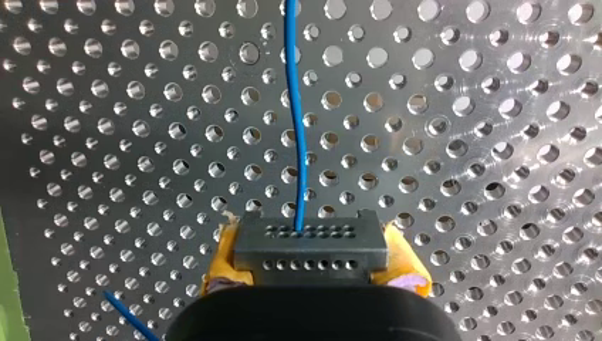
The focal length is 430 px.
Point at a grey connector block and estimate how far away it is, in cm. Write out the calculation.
Location: (331, 255)
Opposite edges: (234, 247), (385, 247)
Size in pixels = 385 - 234 = 151 px
Actual size: about 4.2 cm
Depth = focal length * actual size / size in pixels = 430 * 4.2 / 151 = 12.0 cm
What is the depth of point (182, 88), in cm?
21.5
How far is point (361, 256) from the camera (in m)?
0.116
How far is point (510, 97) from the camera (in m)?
0.191
